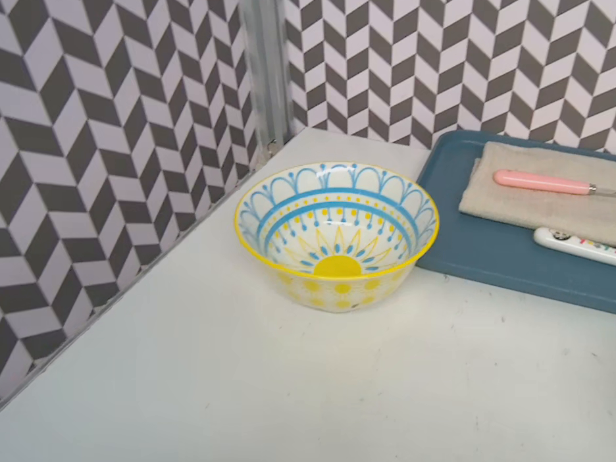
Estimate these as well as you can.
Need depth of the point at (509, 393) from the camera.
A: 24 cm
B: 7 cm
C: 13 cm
A
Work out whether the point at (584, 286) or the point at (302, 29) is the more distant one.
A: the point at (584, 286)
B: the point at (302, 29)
B
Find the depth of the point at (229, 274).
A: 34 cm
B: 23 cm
A
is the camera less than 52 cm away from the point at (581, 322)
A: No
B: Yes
B
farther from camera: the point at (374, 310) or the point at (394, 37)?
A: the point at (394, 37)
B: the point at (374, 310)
A
